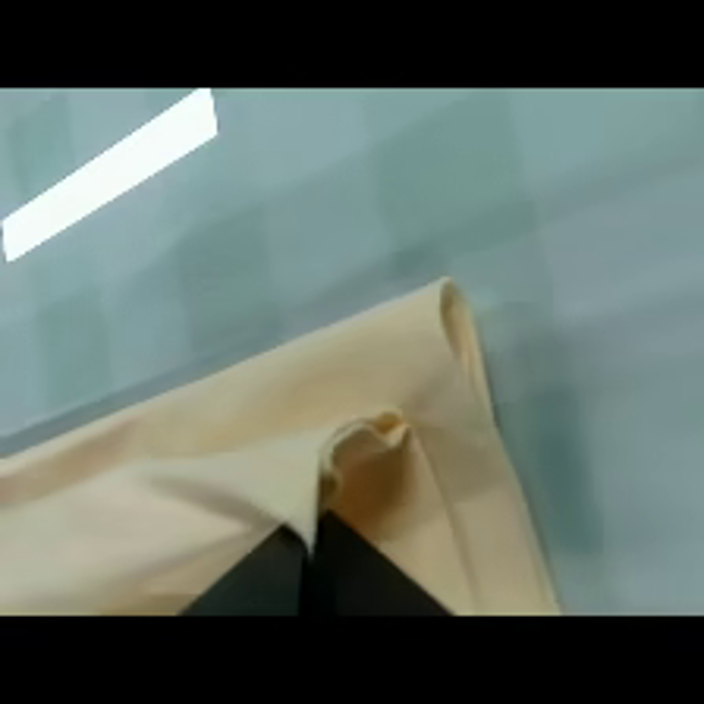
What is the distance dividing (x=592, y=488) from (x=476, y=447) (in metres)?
0.029

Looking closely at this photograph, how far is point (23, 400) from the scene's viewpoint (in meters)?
0.288

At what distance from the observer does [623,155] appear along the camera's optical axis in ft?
0.548

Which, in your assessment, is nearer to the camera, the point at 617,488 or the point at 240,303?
the point at 617,488

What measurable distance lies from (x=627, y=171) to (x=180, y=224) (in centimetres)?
14.1

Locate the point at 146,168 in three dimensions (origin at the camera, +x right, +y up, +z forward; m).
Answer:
(-0.056, 0.079, 0.255)

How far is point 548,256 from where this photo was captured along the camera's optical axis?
0.571 ft

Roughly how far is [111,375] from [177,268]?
48 millimetres

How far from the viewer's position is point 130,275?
0.257 m

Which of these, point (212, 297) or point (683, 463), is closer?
point (683, 463)

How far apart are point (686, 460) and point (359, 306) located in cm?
9.1

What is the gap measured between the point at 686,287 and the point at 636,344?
0.016 m

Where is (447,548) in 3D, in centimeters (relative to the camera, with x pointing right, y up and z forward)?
(3.6, -4.0, 18.2)

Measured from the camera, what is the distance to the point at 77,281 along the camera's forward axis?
275 millimetres

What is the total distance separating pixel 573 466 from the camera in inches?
6.69

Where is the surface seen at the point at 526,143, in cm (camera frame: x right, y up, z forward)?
(5.5, 6.2, 17.9)

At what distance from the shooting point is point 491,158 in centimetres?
18.2

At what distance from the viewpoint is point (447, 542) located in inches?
7.16

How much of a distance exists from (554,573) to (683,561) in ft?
0.093

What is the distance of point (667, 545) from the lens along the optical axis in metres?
0.157

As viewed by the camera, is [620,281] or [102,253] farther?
[102,253]
